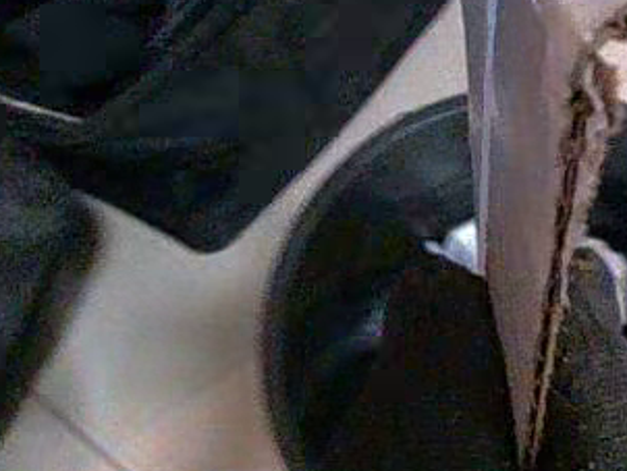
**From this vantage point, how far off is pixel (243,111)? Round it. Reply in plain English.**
Pixel (243,111) sits 20 inches from the camera.

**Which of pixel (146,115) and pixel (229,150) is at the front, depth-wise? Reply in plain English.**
Of pixel (146,115) and pixel (229,150), the camera is closer to pixel (146,115).

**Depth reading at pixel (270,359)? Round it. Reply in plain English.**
Measured from the camera, pixel (270,359) is 15 inches away.

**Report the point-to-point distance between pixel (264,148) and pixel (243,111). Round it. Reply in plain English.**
The estimated distance from pixel (243,111) to pixel (264,148) is 2 inches.

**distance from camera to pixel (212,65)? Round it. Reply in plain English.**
The estimated depth of pixel (212,65) from the camera is 19 inches.

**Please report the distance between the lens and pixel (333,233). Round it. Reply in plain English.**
Looking through the camera, pixel (333,233) is about 16 inches away.

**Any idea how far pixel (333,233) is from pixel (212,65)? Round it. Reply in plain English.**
Pixel (333,233) and pixel (212,65) are 5 inches apart.

